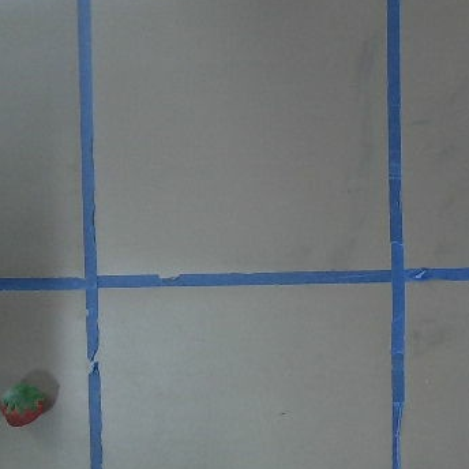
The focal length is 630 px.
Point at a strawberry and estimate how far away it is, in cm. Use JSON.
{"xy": [23, 401], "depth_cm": 48.4}
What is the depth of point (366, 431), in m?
0.508
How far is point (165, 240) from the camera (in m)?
0.503
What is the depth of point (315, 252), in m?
0.502
